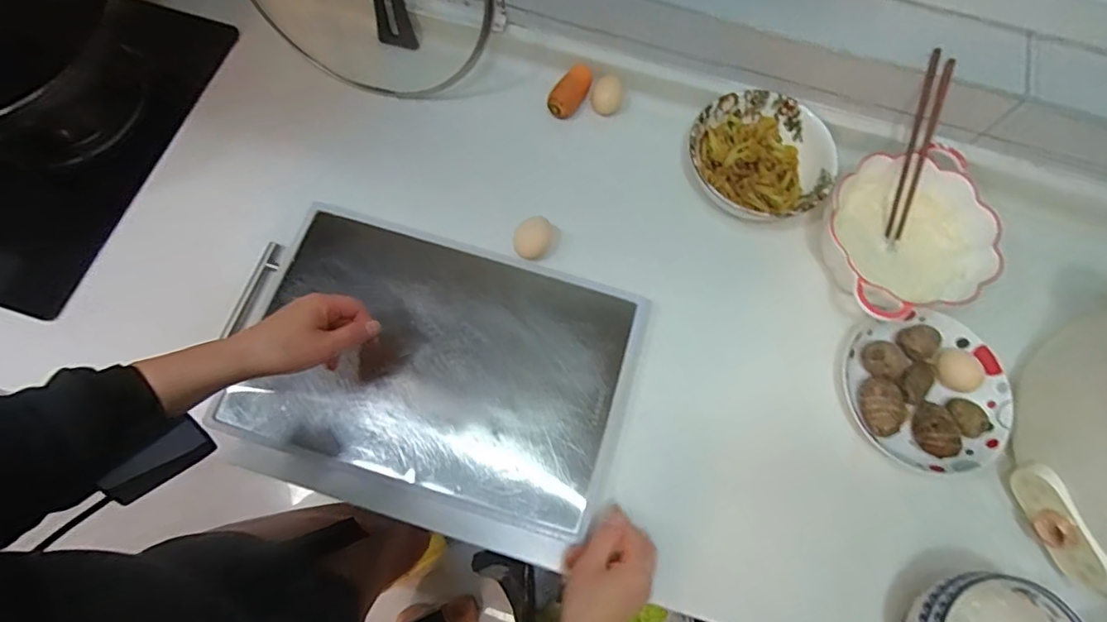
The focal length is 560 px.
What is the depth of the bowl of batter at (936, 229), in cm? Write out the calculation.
Opposite edges: (820, 230), (1002, 230)
Real size ≈ 21.2 cm
Size in the image = 1002 − 820 = 182 px
Distance from the camera = focal length × real size / size in the image = 560 × 21.2 / 182 = 65.2 cm
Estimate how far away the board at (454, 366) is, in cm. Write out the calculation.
Opposite edges: (229, 324), (616, 446)
Real size ≈ 43.7 cm
Size in the image = √((616 − 229)² + (446 − 324)²) = 406 px
Distance from the camera = focal length × real size / size in the image = 560 × 43.7 / 406 = 60.3 cm
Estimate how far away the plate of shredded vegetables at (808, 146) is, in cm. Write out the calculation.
Opposite edges: (687, 155), (838, 155)
Real size ≈ 19.0 cm
Size in the image = 838 − 687 = 151 px
Distance from the camera = focal length × real size / size in the image = 560 × 19.0 / 151 = 70.5 cm
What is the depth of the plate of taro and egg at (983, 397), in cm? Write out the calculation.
Opposite edges: (839, 389), (1012, 389)
Real size ≈ 19.2 cm
Size in the image = 1012 − 839 = 173 px
Distance from the camera = focal length × real size / size in the image = 560 × 19.2 / 173 = 62.2 cm
